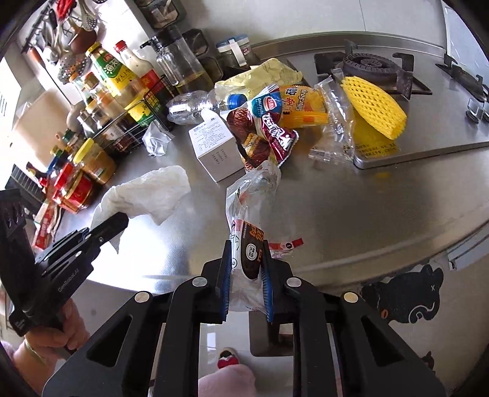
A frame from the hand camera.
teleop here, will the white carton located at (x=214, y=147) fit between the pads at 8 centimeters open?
yes
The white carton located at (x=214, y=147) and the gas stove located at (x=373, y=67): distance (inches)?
Straight line: 11.7 inches.
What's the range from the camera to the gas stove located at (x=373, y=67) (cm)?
I'd say 19.7 centimeters.
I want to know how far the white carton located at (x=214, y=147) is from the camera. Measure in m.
It's 0.183 meters away.
